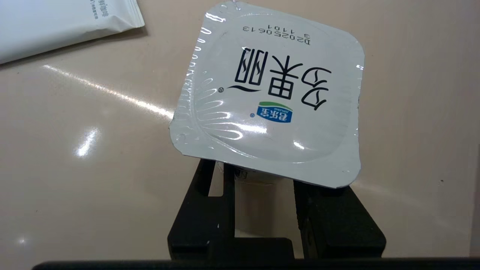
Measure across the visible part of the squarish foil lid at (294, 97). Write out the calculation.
Real size: about 6.2 cm
Edges: (187, 73), (358, 112)
Apparent size = sqrt((358 - 187)^2 + (112 - 73)^2) = 175 px
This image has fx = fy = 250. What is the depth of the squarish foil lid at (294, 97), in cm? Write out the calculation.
Distance from the camera = focal length * real size / apparent size = 250 * 6.2 / 175 = 8.9 cm
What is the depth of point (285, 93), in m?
0.08
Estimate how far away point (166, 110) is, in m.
0.15
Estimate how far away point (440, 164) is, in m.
0.15
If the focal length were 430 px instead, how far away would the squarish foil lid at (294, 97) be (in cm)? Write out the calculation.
Distance from the camera = focal length * real size / apparent size = 430 * 6.2 / 175 = 15.2 cm
